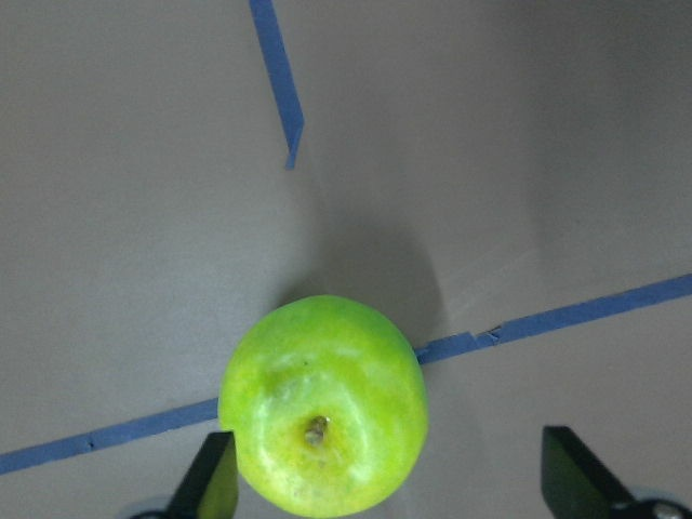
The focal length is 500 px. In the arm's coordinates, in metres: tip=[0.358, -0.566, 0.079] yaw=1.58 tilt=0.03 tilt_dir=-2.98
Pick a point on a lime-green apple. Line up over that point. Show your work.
Lime-green apple: pixel (322, 402)
Going straight down, the gripper lands at: (382, 424)
Error right in the picture ≈ -0.020 m
Error up in the picture ≈ 0.008 m
Picture right, in the arm's axes = (cos(yaw), sin(yaw)) = (cos(1.58), sin(1.58)) = (-0.009, 1.000)
Picture up, in the arm's axes = (-sin(yaw), cos(yaw)) = (-1.000, -0.009)
Move = error right × picture right + error up × picture up = -0.020 × (-0.009, 1.000) + 0.008 × (-1.000, -0.009) = (-0.008, -0.020) m
New position = tip + move = (0.358, -0.566) + (-0.008, -0.020) = (0.350, -0.586) m
Distance to move = √((-0.008)² + (-0.020)²) = 0.022 m
Already lined up (within 0.02 m)? 0.022 ≥ 0.02, so no
